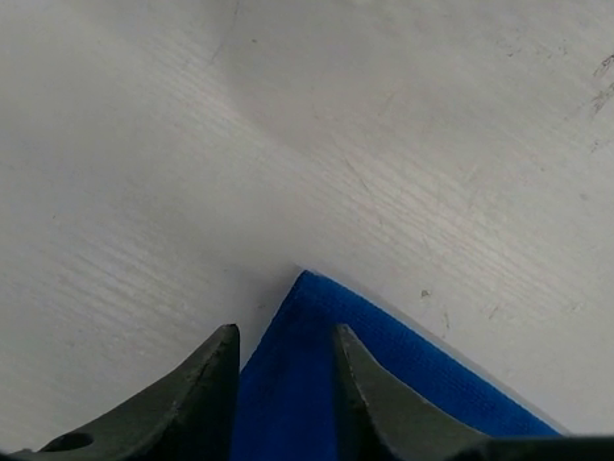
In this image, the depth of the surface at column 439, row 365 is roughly 17.5 centimeters.
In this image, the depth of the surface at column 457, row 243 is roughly 17.4 centimeters.
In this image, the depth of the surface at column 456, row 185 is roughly 17.2 centimeters.
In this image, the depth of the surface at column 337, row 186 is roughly 17.0 centimeters.
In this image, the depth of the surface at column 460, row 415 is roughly 17.7 centimeters.
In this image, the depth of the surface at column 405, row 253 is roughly 17.3 centimeters.
